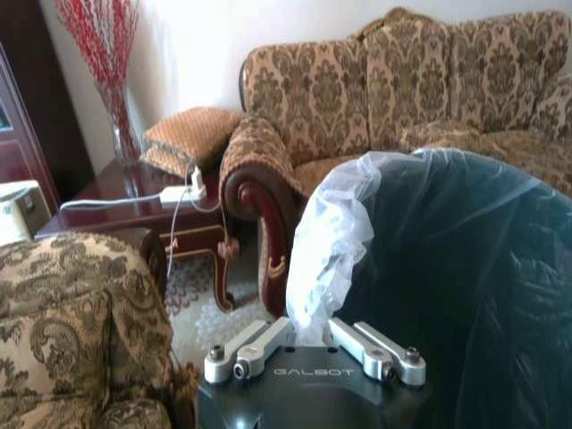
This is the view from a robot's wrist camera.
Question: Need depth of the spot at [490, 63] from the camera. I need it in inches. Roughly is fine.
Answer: 70 inches.

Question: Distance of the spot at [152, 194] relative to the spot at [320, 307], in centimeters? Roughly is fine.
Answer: 152 centimeters.

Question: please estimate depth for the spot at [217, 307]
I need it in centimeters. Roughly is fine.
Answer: 154 centimeters.

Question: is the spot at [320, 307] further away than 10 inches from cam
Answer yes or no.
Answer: No.

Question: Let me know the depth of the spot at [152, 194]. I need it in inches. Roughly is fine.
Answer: 58 inches.

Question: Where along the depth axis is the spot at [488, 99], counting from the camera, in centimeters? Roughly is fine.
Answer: 183 centimeters.

